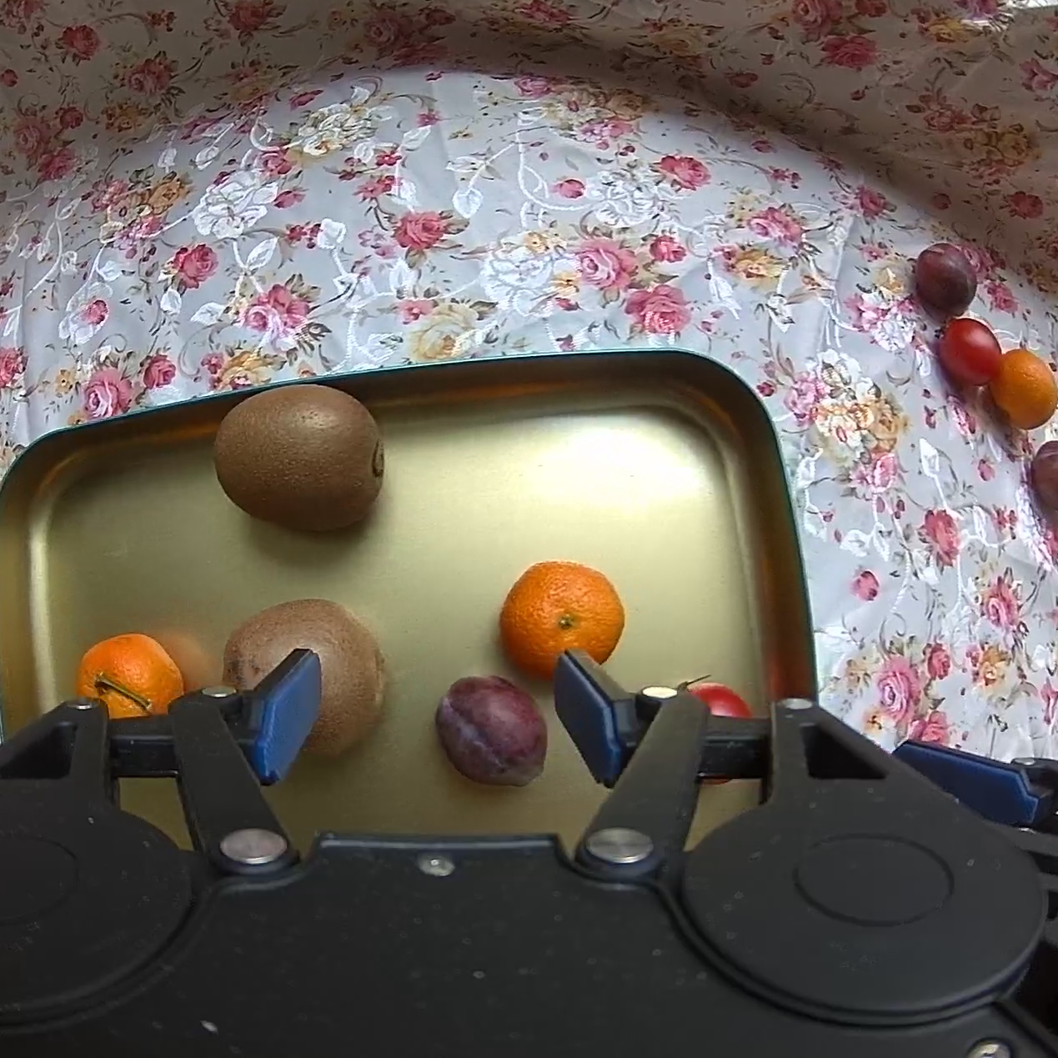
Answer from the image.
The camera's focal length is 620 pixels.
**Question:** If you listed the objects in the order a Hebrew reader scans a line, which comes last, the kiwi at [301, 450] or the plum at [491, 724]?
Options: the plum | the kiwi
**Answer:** the kiwi

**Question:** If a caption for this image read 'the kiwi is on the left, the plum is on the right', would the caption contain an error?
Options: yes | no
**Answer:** no

